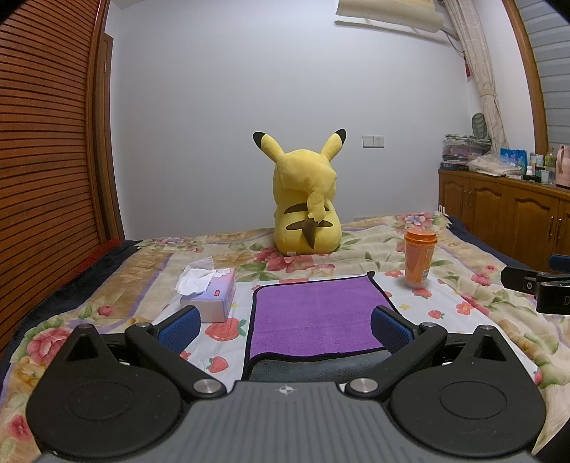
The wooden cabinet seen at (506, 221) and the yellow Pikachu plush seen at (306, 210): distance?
128.3 centimeters

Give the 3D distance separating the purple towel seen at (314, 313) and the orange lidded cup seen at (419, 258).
27.7 centimeters

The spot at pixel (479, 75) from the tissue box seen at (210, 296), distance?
224.1 centimeters

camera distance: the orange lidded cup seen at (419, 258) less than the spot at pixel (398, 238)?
yes

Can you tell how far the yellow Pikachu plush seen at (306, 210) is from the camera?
86.0 centimeters

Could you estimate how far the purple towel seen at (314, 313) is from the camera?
51.7 centimeters

